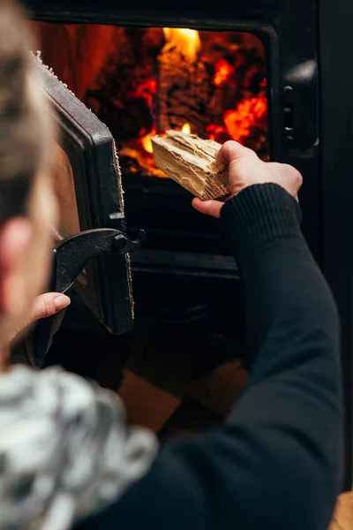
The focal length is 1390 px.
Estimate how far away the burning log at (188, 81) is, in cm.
288.5
